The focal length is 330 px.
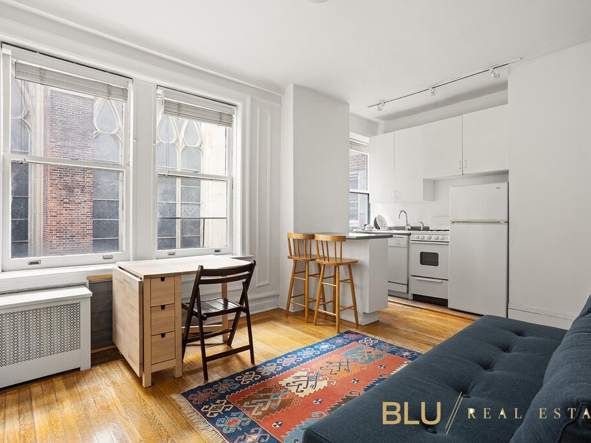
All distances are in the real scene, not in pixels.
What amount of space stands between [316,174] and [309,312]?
1759 millimetres

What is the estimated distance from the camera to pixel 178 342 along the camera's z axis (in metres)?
2.37

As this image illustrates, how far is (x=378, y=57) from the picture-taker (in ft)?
11.2

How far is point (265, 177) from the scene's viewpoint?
4062 mm

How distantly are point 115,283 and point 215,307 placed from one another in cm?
91

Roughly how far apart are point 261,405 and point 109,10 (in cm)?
313

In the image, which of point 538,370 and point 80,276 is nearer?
point 538,370

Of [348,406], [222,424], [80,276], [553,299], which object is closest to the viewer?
[348,406]

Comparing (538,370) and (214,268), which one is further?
(214,268)

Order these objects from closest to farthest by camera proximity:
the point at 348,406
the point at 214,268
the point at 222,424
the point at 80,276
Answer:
the point at 348,406
the point at 222,424
the point at 214,268
the point at 80,276

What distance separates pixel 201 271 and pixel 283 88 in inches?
112

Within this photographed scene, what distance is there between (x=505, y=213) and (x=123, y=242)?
13.1 ft

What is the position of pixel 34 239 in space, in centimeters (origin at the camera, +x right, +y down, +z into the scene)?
(-213, 15, 268)

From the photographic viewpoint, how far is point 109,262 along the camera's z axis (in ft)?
9.89

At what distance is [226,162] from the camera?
3890 millimetres

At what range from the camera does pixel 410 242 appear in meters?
4.63

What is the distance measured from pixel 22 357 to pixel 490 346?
9.57 feet

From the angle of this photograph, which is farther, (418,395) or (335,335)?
(335,335)

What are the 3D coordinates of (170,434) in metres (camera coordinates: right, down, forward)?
(-0.67, 1.13, 1.75)

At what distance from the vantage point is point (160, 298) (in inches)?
89.7

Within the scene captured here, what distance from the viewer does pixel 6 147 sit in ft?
8.37

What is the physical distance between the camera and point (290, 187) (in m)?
4.05

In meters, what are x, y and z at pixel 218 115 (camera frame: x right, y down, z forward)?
(-0.88, -1.21, 3.74)
